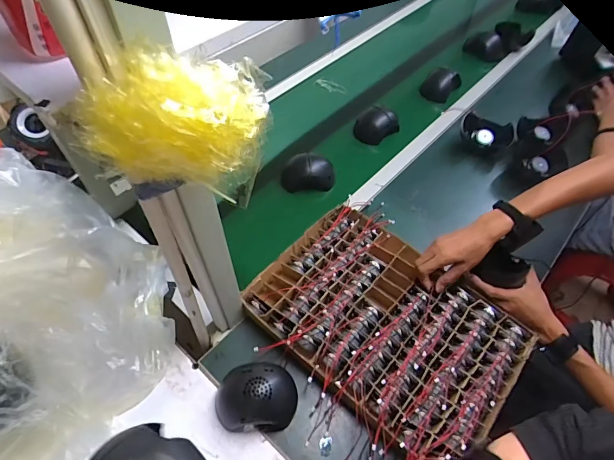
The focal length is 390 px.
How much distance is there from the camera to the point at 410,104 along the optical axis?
3.891 feet

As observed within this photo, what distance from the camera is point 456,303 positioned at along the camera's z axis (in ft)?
2.411

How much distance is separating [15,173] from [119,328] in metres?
0.386

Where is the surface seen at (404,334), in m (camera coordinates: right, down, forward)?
(0.174, 0.186, 0.692)

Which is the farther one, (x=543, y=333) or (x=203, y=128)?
(x=543, y=333)

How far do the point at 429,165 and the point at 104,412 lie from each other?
2.816 feet

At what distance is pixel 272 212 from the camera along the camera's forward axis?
2.903 ft

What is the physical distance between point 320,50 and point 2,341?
48.73 inches

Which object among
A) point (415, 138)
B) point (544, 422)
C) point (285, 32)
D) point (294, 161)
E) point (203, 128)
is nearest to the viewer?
point (203, 128)

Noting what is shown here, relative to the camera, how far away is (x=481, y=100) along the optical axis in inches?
47.60

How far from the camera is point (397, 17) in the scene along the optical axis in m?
1.610

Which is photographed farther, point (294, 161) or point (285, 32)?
point (285, 32)

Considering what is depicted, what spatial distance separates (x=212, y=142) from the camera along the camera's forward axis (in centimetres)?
28.5

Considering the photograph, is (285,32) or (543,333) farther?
(285,32)

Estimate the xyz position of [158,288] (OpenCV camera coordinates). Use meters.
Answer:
(-0.274, 0.109, 0.719)

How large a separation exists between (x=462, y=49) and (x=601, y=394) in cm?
113.3

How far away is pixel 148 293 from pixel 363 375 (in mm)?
402

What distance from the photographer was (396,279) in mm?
770

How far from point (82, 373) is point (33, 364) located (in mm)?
70

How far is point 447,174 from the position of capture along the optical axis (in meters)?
0.975

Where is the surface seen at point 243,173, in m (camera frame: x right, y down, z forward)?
(-0.051, -0.045, 0.312)

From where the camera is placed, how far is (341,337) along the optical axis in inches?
26.83

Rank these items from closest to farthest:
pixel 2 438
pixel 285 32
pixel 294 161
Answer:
pixel 2 438
pixel 294 161
pixel 285 32
